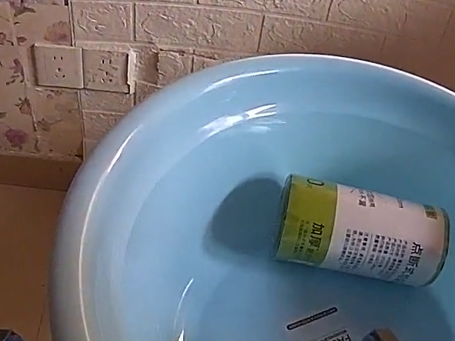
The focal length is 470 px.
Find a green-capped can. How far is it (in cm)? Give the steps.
Pixel: (362, 242)
Edges: (355, 275), (371, 191)
Apparent span = √((371 - 355)² + (275 - 191)²) = 86 px
True span ≈ 4.6 cm
Depth = focal length · true span / apparent span = 470 · 4.6 / 86 = 25.1 cm
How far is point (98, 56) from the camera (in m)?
0.756
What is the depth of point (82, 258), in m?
0.153
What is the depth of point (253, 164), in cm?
25.3
